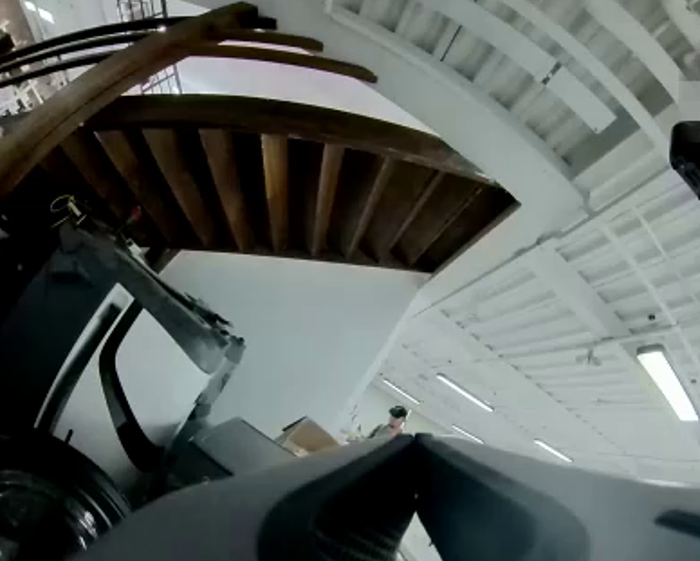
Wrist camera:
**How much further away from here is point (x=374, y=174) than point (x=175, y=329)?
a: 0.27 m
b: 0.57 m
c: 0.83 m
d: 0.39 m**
b: 0.57 m

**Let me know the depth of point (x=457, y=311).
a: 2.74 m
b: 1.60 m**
a: 2.74 m

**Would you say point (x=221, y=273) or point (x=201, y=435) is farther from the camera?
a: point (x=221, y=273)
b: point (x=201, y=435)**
a: point (x=221, y=273)

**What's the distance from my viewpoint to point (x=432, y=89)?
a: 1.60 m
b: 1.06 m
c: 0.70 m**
b: 1.06 m

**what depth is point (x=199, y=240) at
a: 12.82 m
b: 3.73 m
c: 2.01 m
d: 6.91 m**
c: 2.01 m

